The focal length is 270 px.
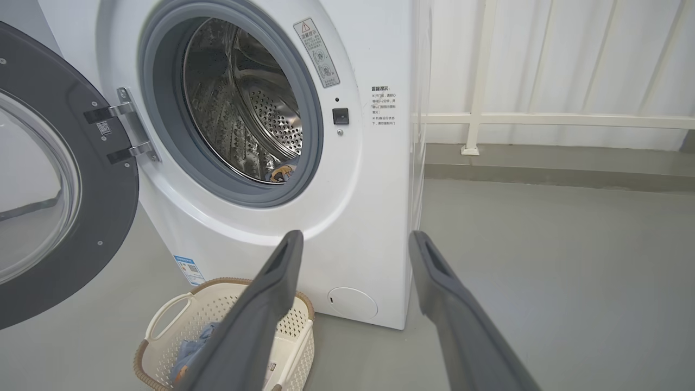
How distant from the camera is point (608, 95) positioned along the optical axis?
91.5 centimetres

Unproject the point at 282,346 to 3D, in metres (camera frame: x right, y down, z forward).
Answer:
(-0.132, 0.316, 0.549)

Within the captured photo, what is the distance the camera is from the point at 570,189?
37.92 inches

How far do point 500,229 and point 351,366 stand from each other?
594 mm

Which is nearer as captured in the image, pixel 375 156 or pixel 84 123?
pixel 375 156

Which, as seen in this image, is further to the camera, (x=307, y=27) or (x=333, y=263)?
(x=333, y=263)

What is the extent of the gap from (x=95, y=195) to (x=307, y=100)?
1.275 ft

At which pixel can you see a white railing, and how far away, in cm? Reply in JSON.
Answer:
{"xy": [543, 118], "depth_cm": 97.0}

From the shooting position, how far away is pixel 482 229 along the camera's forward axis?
819 millimetres

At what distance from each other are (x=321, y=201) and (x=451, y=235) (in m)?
0.527

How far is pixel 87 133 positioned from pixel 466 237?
889mm

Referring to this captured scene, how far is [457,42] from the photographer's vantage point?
0.974 m

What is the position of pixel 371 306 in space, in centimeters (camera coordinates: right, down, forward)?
(4.9, 21.8, 52.1)

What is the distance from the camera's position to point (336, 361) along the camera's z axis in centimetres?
52.0

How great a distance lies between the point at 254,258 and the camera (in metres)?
0.555

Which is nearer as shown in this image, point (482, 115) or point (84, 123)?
point (84, 123)

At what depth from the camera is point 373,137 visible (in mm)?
340

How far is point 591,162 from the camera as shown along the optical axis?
979mm
